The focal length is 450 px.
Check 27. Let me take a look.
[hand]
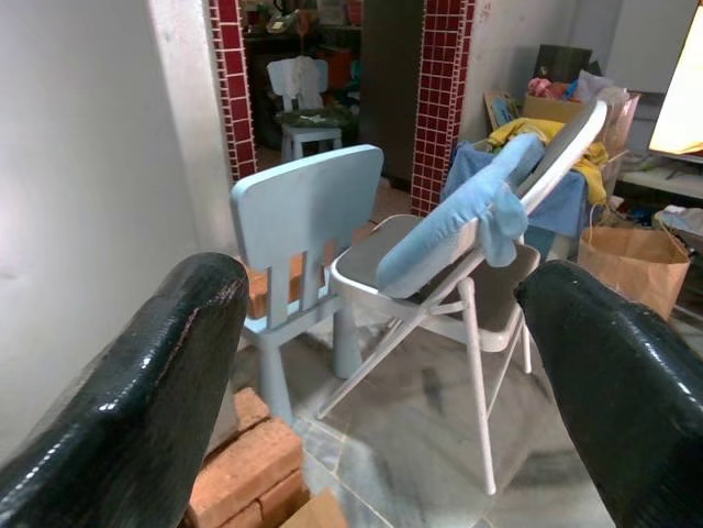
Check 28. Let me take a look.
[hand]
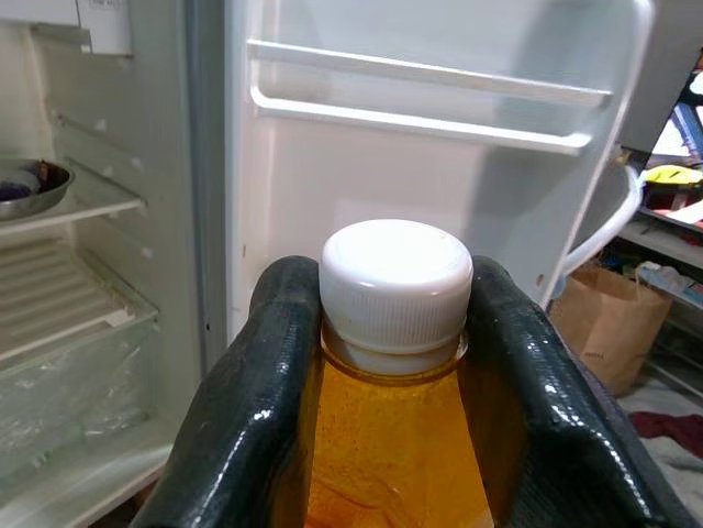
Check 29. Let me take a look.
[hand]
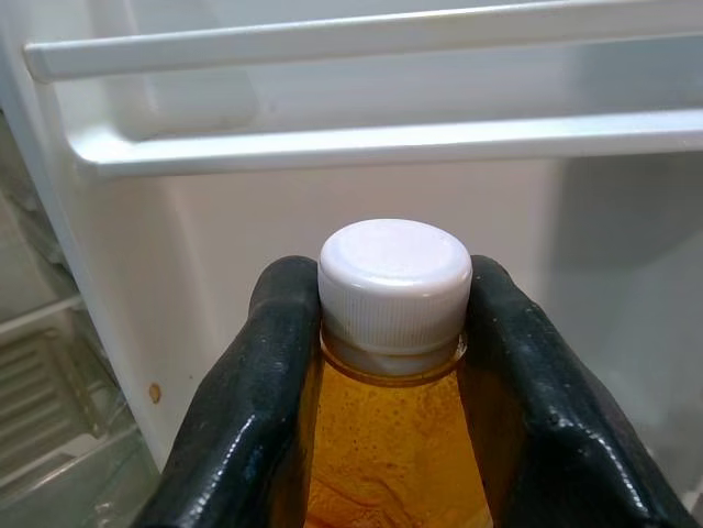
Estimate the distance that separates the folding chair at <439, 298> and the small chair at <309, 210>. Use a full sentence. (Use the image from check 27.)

The distance separating the folding chair at <439, 298> and the small chair at <309, 210> is roughly 30.5 cm.

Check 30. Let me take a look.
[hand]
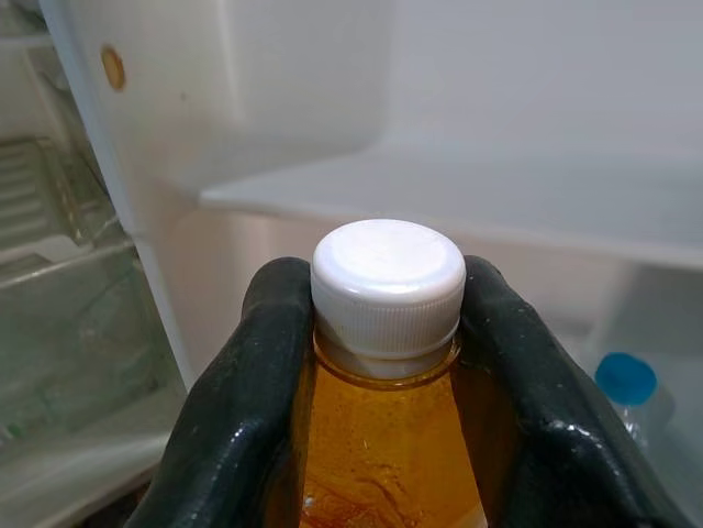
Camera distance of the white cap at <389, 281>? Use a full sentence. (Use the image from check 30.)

Relative to the camera, the white cap at <389, 281> sits at a depth of 7.2 cm.

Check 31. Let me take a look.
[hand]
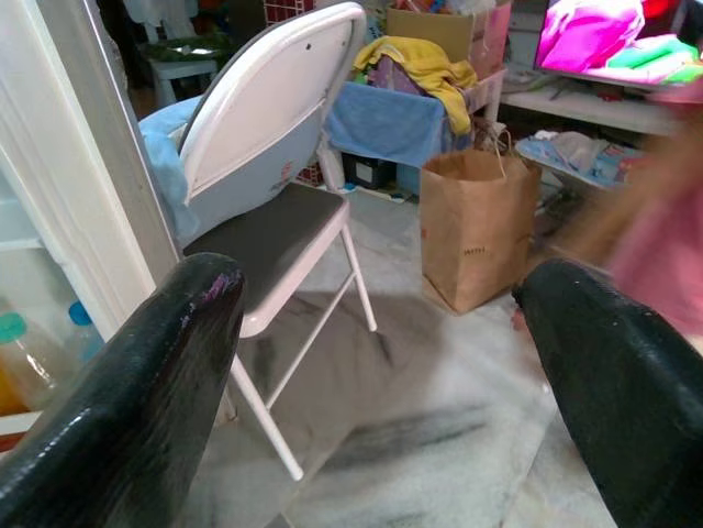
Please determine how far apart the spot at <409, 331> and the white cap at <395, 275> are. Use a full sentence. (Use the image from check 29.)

Taking depth into account, the spot at <409, 331> and the white cap at <395, 275> are 1.0 cm apart.

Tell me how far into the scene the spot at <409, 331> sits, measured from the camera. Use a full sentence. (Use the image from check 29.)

Looking through the camera, the spot at <409, 331> is about 7.4 cm away.

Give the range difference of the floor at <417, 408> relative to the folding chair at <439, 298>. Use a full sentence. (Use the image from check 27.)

Subtracting the depth of the folding chair at <439, 298> from that of the floor at <417, 408> gives 35.3 cm.

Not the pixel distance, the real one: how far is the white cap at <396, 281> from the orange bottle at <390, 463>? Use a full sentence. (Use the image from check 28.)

The actual distance between the white cap at <396, 281> and the orange bottle at <390, 463> is close to 4.2 cm.

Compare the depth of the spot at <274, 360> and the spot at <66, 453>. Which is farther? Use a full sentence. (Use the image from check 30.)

Checking the spot at <274, 360> against the spot at <66, 453>, the farther from the camera turns out to be the spot at <66, 453>.

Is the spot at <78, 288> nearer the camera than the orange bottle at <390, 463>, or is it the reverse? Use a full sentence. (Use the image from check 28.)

Of the orange bottle at <390, 463> and the spot at <78, 288>, the one nearer the lens is the orange bottle at <390, 463>.

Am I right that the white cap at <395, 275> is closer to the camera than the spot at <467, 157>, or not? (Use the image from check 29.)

yes

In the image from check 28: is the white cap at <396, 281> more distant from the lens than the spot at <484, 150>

no

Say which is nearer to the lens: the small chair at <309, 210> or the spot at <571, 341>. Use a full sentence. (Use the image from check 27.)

In the depth comparison of the small chair at <309, 210> and the spot at <571, 341>, the closer one is the spot at <571, 341>.

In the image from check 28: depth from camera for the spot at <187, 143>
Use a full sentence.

Looking through the camera, the spot at <187, 143> is about 50.1 cm away.

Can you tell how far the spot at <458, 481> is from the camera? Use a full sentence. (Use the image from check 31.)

In camera coordinates, the spot at <458, 481> has a depth of 83.3 cm.

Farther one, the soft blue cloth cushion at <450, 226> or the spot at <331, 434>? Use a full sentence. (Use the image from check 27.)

Seen from the camera, of the soft blue cloth cushion at <450, 226> and the spot at <331, 434> the further one is the spot at <331, 434>.

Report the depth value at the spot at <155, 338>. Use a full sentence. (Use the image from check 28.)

The camera sees the spot at <155, 338> at a depth of 69.2 cm.

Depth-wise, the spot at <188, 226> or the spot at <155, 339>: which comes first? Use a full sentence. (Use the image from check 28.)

Of the spot at <188, 226> and the spot at <155, 339>, nearest the camera position is the spot at <188, 226>.

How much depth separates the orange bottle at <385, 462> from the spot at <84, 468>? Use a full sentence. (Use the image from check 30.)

Relative to the camera, the spot at <84, 468> is deeper than the orange bottle at <385, 462> by 37.4 cm.

